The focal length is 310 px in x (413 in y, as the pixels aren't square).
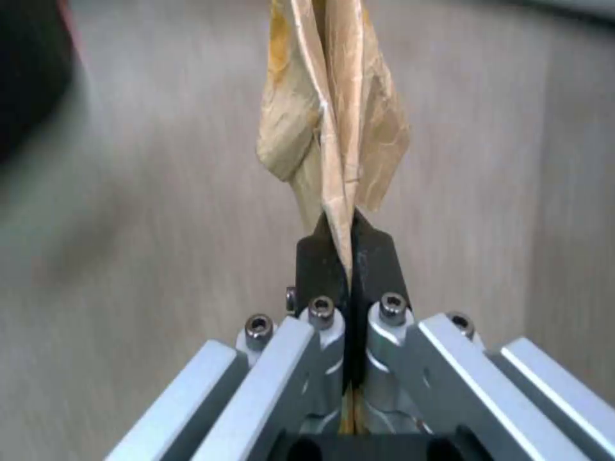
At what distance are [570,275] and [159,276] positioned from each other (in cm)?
57.1

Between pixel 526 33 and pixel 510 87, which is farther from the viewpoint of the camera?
pixel 526 33

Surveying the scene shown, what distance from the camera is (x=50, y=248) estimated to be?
17.37 inches

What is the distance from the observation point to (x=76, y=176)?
20.38 inches

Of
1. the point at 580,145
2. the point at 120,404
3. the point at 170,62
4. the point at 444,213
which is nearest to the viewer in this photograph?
the point at 120,404

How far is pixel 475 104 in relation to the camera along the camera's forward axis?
2.144 feet

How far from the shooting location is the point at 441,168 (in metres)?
0.547

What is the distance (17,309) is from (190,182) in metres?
0.252

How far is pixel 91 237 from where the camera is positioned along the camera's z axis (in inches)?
17.85

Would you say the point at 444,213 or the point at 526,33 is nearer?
the point at 444,213

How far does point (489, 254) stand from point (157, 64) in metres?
0.728

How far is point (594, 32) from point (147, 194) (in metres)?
1.122

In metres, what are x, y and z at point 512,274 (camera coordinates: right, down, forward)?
(0.287, 0.046, 0.436)

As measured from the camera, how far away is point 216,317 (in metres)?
0.392

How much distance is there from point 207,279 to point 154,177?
0.640 feet

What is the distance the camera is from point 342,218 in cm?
11.6

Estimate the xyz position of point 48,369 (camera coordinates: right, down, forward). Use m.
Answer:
(-0.297, 0.119, 0.355)

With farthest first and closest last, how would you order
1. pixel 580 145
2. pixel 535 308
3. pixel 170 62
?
pixel 170 62, pixel 580 145, pixel 535 308

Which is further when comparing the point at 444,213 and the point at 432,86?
the point at 432,86

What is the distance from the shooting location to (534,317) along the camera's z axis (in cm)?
40.2

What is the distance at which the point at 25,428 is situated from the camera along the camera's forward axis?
324 millimetres

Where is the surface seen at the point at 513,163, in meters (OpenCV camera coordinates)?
(0.369, -0.090, 0.558)

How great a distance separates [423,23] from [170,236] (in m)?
0.783
